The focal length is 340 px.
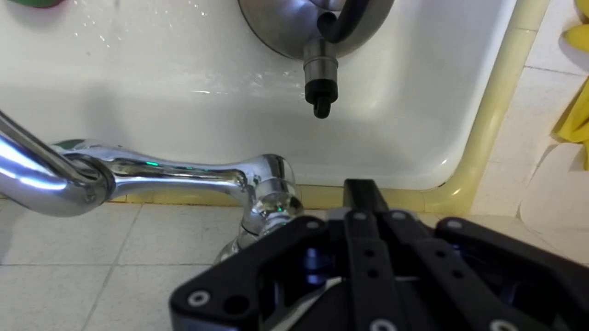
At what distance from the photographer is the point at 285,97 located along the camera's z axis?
1.587ft

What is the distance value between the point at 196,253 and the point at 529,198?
0.418 metres

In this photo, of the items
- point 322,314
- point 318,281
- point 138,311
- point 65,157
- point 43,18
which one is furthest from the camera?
point 43,18

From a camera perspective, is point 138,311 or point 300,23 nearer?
point 138,311

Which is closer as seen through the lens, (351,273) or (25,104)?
(351,273)

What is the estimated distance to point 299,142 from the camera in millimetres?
493

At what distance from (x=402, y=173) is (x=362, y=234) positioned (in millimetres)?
346

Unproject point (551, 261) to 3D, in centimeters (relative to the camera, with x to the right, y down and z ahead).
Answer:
(7.6, 2.8, 10.1)

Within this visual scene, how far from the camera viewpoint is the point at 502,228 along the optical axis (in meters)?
0.417

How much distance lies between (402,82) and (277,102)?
0.602ft

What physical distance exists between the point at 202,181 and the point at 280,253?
10.3 centimetres

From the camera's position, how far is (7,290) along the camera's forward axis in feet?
0.711

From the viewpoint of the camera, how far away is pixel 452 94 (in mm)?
420

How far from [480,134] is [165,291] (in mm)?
374

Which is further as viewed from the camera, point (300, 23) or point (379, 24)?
point (379, 24)

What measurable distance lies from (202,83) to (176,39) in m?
0.062

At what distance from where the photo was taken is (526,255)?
0.103 meters

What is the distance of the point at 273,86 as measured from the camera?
475 millimetres

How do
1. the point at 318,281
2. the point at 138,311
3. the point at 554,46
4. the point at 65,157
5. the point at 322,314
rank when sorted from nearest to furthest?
the point at 322,314 → the point at 318,281 → the point at 65,157 → the point at 138,311 → the point at 554,46

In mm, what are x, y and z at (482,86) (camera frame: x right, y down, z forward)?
(213, -93, 388)

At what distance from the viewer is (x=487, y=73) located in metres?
0.382

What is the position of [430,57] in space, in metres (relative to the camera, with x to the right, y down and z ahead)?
(0.174, -0.144, 0.444)

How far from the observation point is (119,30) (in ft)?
1.375
